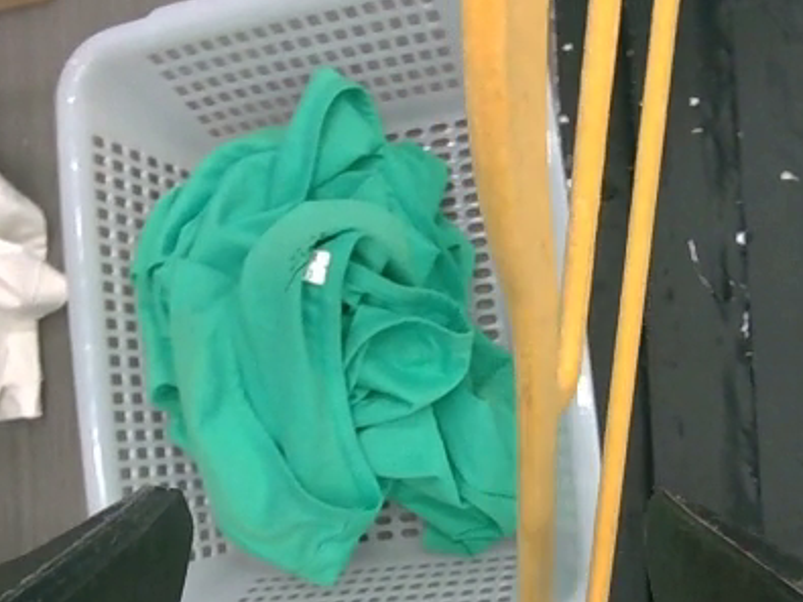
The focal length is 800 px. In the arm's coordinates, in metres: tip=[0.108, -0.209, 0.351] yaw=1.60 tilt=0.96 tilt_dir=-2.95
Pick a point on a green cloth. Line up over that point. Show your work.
Green cloth: at (334, 387)
Spot straight below the gripper: (547, 476)
Gap right in the picture ≈ -0.097 m
Gap up in the picture ≈ 0.046 m
Picture right, in the arm's axes = (cos(yaw), sin(yaw)) = (cos(1.60), sin(1.60)) = (-0.029, 1.000)
Picture up, in the arm's axes = (-sin(yaw), cos(yaw)) = (-1.000, -0.029)
Move = gap right × picture right + gap up × picture up = -0.097 × (-0.029, 1.000) + 0.046 × (-1.000, -0.029) = (-0.043, -0.098) m
Goal = tip + move = (0.108, -0.209) + (-0.043, -0.098) = (0.065, -0.307) m
Distance to move = √((-0.043)² + (-0.098)²) = 0.107 m
Lined up to begin with (within 0.02 m)? 0.107 ≥ 0.02, so no
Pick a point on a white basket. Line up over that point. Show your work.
White basket: at (212, 70)
Spot straight below the gripper: (547, 476)
Gap right in the picture ≈ -0.179 m
Gap up in the picture ≈ 0.230 m
Picture right, in the arm's axes = (cos(yaw), sin(yaw)) = (cos(1.60), sin(1.60)) = (-0.029, 1.000)
Picture up, in the arm's axes = (-sin(yaw), cos(yaw)) = (-1.000, -0.029)
Move = gap right × picture right + gap up × picture up = -0.179 × (-0.029, 1.000) + 0.230 × (-1.000, -0.029) = (-0.225, -0.186) m
Goal = tip + move = (0.108, -0.209) + (-0.225, -0.186) = (-0.117, -0.395) m
Distance to move = √((-0.225)² + (-0.186)²) = 0.292 m
Lined up to begin with (within 0.02 m)? 0.292 ≥ 0.02, so no
